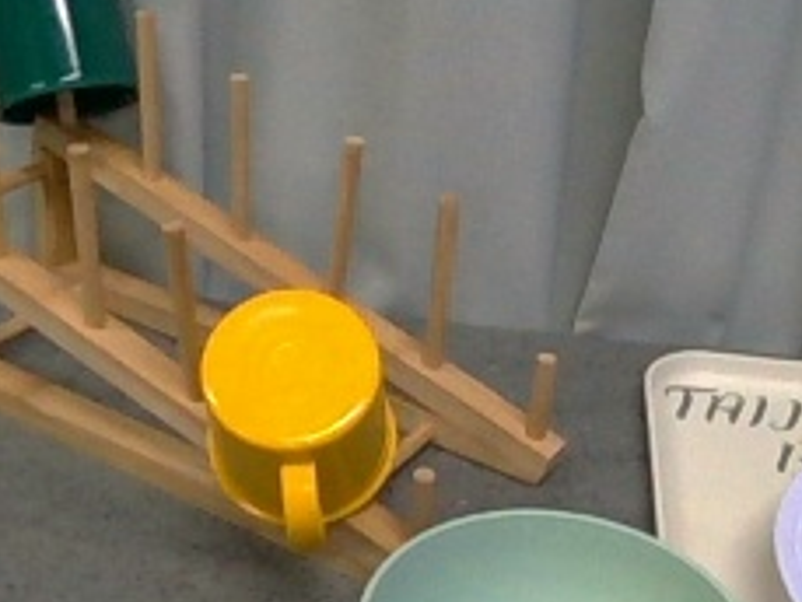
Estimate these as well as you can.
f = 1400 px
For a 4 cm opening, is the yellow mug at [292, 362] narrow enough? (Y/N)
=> N
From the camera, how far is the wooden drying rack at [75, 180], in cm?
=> 67.6 cm
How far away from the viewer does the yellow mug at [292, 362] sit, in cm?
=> 51.6 cm
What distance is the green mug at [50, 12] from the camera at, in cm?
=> 67.4 cm
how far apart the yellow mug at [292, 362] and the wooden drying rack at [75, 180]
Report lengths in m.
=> 0.220 m
